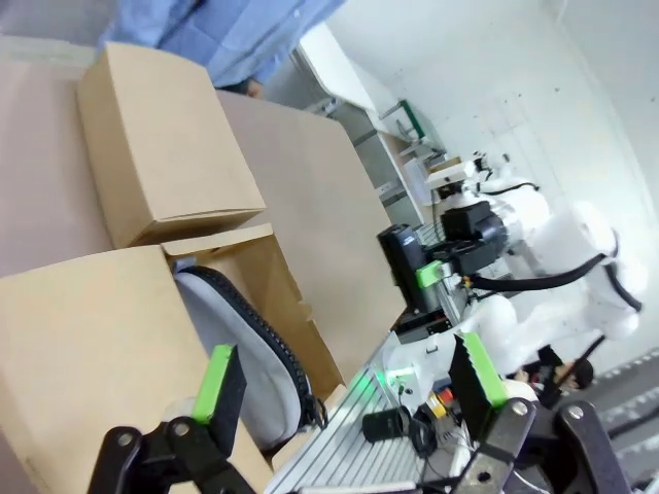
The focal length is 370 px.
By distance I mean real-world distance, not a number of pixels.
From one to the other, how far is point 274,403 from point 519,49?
12.201 ft

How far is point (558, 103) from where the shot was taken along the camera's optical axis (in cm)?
281.1

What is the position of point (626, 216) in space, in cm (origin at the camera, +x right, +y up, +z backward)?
(280.3, 33.9, -272.4)

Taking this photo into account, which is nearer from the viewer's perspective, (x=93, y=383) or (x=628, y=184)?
(x=93, y=383)

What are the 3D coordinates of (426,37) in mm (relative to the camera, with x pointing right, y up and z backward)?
(864, 1907, -2862)

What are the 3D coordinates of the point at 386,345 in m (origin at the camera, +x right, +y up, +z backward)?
(0.176, -0.285, -1.118)

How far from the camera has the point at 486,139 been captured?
10.383 feet

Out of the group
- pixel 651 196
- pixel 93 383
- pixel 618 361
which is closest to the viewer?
pixel 93 383

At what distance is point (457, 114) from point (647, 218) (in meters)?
2.151

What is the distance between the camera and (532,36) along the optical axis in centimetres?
275.3

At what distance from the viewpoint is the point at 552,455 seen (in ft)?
0.275

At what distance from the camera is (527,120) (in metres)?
2.965

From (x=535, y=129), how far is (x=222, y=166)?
339.1cm

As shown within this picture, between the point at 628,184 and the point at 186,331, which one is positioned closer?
the point at 186,331

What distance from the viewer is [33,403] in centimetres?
16.0

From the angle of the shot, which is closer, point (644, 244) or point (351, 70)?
point (351, 70)

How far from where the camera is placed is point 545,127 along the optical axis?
2.910 metres

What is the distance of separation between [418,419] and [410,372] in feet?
0.651

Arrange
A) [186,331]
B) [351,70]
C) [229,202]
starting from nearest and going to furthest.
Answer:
[186,331]
[229,202]
[351,70]

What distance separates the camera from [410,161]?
2.345 m

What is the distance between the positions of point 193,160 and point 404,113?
86.72 inches

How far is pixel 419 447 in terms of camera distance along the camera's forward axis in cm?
101.2

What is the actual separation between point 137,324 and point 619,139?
3870mm
